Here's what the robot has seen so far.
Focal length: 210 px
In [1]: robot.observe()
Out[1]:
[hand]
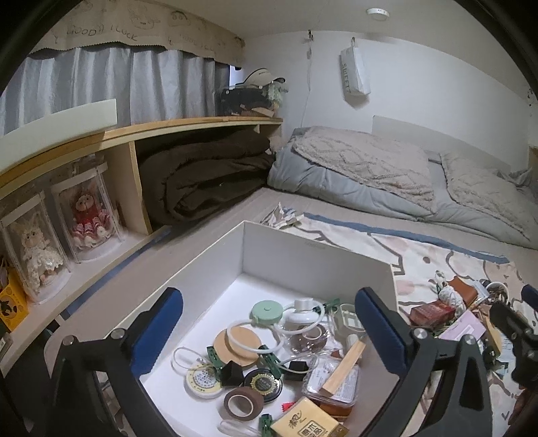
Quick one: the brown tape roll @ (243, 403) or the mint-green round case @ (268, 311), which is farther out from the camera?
the mint-green round case
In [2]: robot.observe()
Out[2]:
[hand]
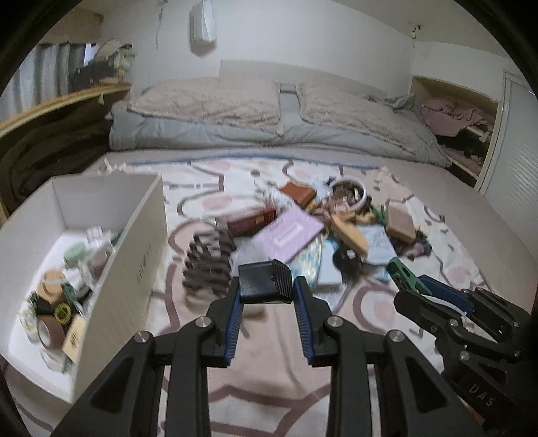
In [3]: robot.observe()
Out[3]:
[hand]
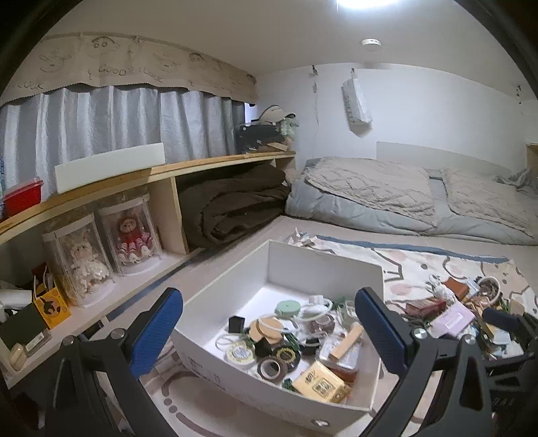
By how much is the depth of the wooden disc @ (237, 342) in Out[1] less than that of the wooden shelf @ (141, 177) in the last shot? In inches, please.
7.7 inches
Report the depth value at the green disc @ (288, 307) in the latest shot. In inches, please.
15.7 inches
